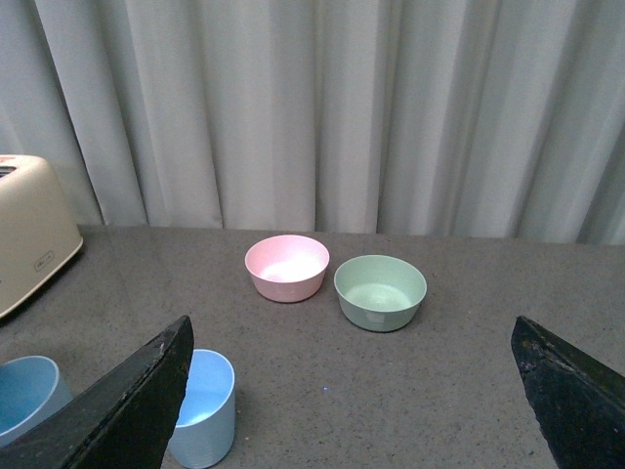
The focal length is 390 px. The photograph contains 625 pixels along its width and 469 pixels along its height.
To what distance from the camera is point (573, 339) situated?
48.1 centimetres

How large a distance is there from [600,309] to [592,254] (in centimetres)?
15.6

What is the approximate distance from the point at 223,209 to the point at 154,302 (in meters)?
0.24

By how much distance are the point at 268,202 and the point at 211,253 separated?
5.25 inches

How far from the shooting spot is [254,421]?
15.21 inches

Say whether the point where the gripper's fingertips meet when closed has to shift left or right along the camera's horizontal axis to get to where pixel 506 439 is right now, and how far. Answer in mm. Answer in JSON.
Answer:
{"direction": "right", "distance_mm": 177}

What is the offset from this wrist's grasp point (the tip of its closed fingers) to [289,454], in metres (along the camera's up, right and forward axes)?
(-0.177, -0.030, 0.257)

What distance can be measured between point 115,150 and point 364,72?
16.58 inches

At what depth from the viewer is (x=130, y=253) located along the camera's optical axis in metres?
0.65

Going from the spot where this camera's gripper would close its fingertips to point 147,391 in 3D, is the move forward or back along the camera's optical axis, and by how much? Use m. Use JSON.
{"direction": "back", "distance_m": 0.024}

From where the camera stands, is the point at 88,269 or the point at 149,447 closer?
the point at 149,447

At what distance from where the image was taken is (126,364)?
0.08m

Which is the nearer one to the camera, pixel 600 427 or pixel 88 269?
pixel 600 427

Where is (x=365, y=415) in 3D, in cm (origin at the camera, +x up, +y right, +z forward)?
(-17.8, 5.3, 39.1)

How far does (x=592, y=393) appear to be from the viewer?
0.07 meters

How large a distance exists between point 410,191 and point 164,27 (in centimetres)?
46.5

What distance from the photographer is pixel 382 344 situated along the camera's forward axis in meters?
0.47

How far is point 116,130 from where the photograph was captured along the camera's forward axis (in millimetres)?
626

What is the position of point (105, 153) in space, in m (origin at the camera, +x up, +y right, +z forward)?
(0.141, -0.342, 0.638)

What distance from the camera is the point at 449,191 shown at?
27.78 inches

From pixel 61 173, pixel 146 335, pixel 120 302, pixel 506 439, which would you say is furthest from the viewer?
pixel 61 173

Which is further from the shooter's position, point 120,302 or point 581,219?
point 581,219

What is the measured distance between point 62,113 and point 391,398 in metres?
0.65

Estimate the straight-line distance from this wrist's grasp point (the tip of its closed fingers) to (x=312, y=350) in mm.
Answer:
383

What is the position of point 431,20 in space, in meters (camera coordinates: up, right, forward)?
(0.317, 0.170, 0.557)

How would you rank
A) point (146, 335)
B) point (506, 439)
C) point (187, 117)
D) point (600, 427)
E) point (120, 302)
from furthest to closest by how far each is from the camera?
point (187, 117) > point (120, 302) > point (146, 335) > point (506, 439) > point (600, 427)

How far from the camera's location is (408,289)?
533 millimetres
